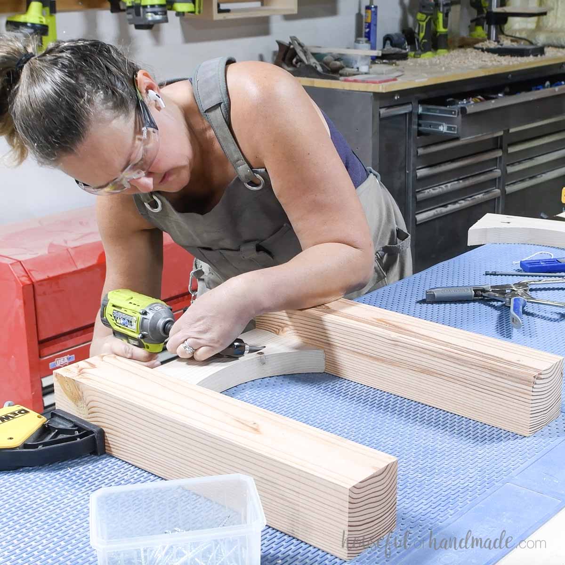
(1) At what distance from the camera does point [252, 439] appear, in m? Number only.
Solution: 1.7
(2) Find the real distance, not the image one, between the safety glasses at [138, 155] and the gray canvas apron at [260, 211]. (Unit: m) Number only.
Solution: 0.4
(3) i need the depth for the safety glasses
(Unit: m) Number only.
Solution: 1.9
